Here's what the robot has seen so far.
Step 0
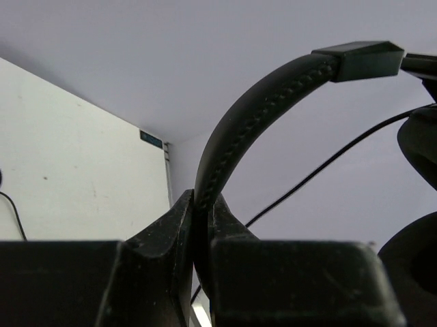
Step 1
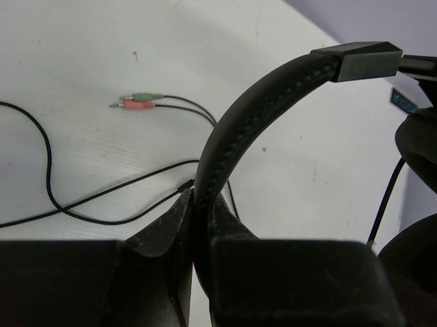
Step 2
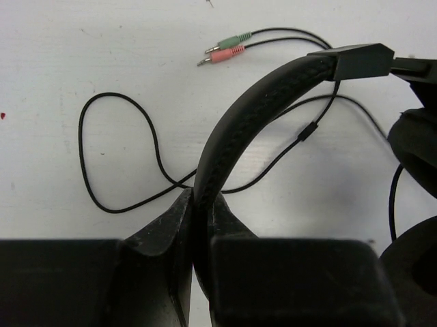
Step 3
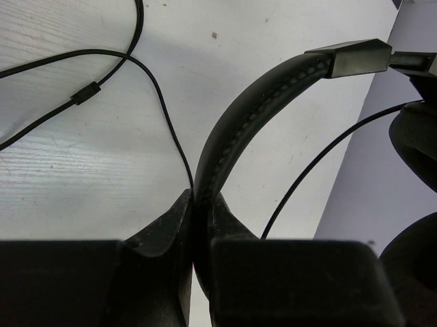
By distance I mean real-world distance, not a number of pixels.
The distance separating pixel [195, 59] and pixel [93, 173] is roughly 5.3 inches.
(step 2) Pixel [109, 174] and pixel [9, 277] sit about 9.4 inches from each other.
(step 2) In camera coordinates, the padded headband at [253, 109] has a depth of 4.1 inches.
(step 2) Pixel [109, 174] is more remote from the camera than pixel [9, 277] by 8.9 inches.
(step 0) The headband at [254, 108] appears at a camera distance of 3.9 inches.
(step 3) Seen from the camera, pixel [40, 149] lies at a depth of 7.5 inches.
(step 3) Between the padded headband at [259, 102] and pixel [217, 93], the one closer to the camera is the padded headband at [259, 102].
